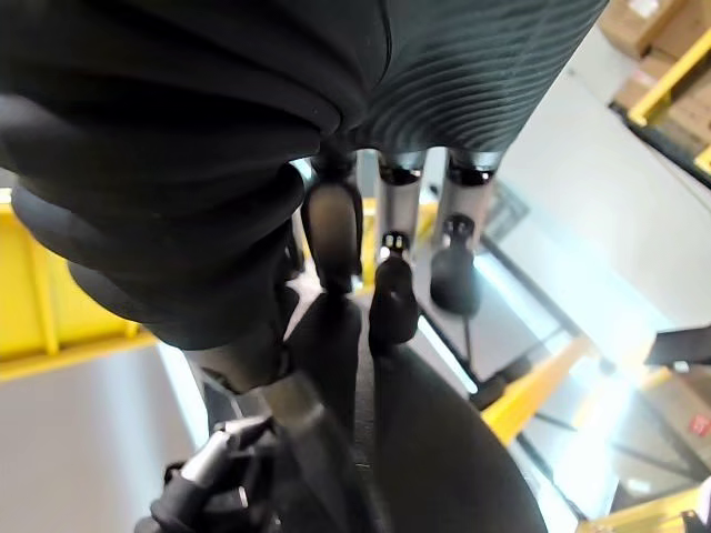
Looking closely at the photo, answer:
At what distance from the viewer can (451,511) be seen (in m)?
0.092

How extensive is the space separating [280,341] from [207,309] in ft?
0.120

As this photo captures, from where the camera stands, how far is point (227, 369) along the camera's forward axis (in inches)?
3.86

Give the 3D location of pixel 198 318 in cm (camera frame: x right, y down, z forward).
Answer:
(-3.4, 0.9, 7.6)

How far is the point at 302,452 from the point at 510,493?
0.210 feet

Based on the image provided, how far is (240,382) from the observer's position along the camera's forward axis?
104 mm

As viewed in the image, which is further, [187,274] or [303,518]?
[303,518]

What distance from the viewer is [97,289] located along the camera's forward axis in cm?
6.8

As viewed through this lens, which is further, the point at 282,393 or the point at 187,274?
the point at 282,393

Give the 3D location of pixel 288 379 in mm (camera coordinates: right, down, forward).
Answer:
(-20, 33, 111)

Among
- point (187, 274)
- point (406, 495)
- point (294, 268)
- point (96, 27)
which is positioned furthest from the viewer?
point (294, 268)

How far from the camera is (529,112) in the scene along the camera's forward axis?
0.098 metres

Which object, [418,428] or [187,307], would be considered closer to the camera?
[187,307]

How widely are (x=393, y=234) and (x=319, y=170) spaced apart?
46mm

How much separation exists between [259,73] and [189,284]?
0.134 ft

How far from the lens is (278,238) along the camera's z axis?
7.8cm

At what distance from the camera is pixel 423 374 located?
0.414ft

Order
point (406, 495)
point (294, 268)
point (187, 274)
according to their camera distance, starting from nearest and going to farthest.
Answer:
point (187, 274)
point (406, 495)
point (294, 268)

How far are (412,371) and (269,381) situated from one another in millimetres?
52

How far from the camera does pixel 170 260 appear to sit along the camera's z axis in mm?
59

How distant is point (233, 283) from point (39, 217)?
33 mm

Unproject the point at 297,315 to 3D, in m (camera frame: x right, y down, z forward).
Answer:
(-0.020, 0.014, 0.130)

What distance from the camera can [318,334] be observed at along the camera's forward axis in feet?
0.411
